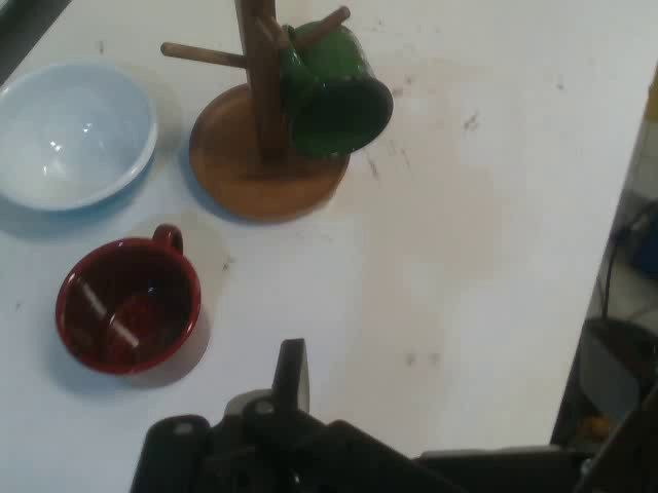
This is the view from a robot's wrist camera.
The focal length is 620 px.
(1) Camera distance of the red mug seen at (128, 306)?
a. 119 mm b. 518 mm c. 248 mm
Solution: b. 518 mm
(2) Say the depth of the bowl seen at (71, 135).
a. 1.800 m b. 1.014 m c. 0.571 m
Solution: c. 0.571 m
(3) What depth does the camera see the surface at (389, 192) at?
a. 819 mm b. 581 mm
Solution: b. 581 mm
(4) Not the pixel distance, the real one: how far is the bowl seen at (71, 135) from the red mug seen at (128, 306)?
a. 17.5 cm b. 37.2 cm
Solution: a. 17.5 cm
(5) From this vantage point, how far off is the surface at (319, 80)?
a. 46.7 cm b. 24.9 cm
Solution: a. 46.7 cm
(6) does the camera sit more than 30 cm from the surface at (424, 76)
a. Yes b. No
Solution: a. Yes
